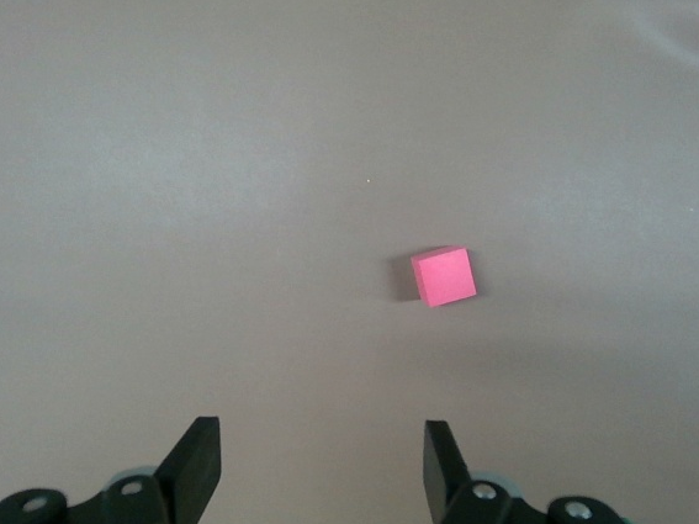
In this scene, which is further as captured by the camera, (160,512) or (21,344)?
(21,344)

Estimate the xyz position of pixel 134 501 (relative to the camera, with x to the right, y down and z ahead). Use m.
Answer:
(-0.050, 0.056, 0.110)

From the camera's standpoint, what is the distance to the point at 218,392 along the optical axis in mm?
643

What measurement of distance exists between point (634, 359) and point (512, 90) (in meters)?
0.401

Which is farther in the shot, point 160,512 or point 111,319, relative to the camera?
point 111,319

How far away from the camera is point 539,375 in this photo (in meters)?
0.649

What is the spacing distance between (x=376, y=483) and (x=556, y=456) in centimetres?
25.6

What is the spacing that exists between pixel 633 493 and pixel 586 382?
183 mm

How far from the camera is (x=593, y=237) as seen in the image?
2.083 ft

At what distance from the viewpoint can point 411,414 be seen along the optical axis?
0.650m

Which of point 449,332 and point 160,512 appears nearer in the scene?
point 160,512

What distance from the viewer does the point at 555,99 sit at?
61.9cm

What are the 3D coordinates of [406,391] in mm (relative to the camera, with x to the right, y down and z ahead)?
(77, 177, 648)

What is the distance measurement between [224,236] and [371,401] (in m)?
0.297

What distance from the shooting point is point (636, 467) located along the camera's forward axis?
26.10 inches

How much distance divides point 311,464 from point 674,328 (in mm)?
536

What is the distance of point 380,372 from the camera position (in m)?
0.645

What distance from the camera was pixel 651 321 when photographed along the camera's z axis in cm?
64.6

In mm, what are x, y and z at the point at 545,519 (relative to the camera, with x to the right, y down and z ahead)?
(46, 60, 108)

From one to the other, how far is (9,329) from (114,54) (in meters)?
0.385

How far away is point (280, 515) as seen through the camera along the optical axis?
0.659 m
